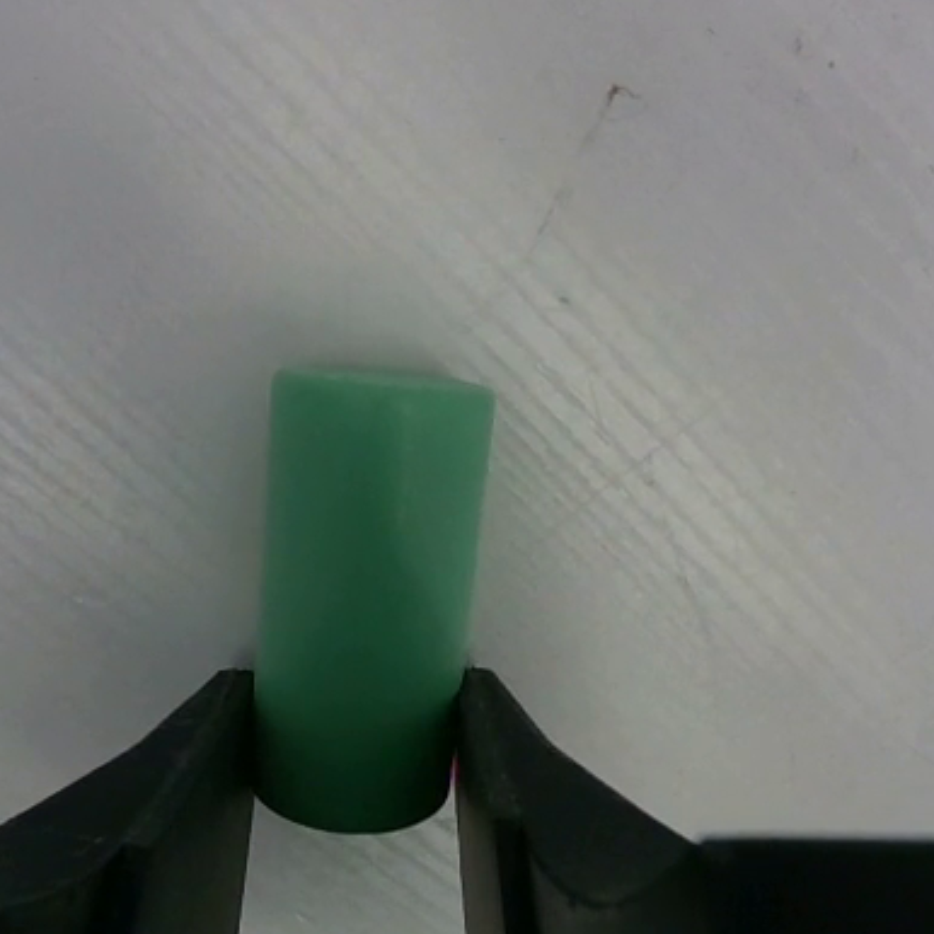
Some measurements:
Input: The green cylinder, length end to end? Roughly is fine.
Output: 6 cm
Input: What is the distance between the camera and the green cylinder? Roughly is fine.
Output: 12 cm
Input: Measure the width of the green cylinder from the image. Roughly is fine.
Output: 3 cm
